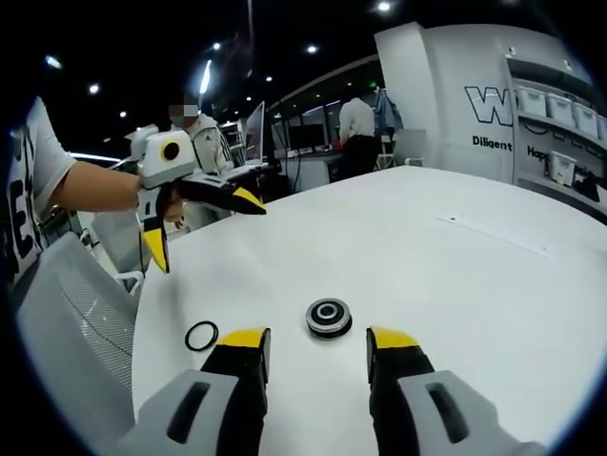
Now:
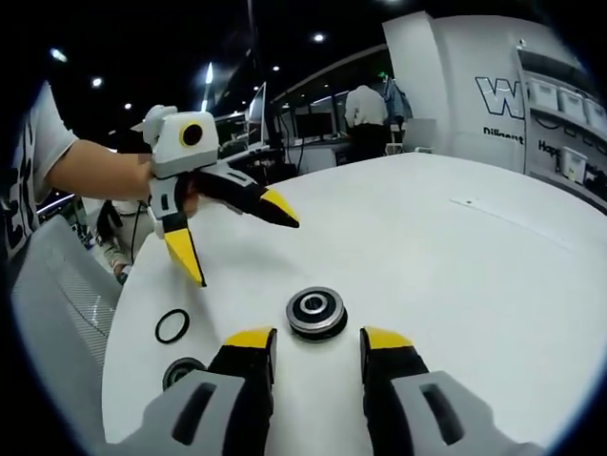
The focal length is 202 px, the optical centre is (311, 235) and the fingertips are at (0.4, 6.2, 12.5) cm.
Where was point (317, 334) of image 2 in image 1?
[329, 333]
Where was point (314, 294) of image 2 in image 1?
[327, 304]
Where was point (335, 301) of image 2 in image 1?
[343, 309]
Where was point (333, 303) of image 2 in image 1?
[341, 311]
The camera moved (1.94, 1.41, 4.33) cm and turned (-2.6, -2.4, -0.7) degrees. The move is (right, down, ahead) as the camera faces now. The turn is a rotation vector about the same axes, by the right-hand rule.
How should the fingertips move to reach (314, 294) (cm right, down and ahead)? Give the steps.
In image 1: (327, 304)
Lens distortion: small
With the camera's turn undone = (327, 304) rotated by (2.6, 2.4, 0.7) degrees = (334, 294)
Disparity in x = 334 - 314 = 20 px
Pixels from centre = 334 - 311 = 23 px
Depth = (focal length · move right - pixels from centre · move ahead) / disparity = (202 · 1.94 - 23 · 4.33) / 20 = (391.88 - 99.59) / 20 = 292.29 / 20 = 14.6 cm
Right of the camera ≈ 0.3 cm
Down from the camera ≈ 4.4 cm
Offset = (right, down, depth) - fingertips = (0.3, 4.4, 14.6) - (0.4, 6.2, 12.5) = (-0.1, -1.8, 2.1) cm
Would closing now pinch that exact spot? no
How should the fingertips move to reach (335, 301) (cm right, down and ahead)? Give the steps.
In image 1: (343, 309)
Lens distortion: too large to triangulate
Depth by eye ≈ 13.6 cm
Right of the camera ≈ 1.7 cm
Down from the camera ≈ 4.7 cm
Offset = (right, down, depth) - fingertips = (1.7, 4.7, 13.6) - (0.4, 6.2, 12.5) = (1.3, -1.5, 1.1) cm
Would closing now pinch that exact spot? maybe
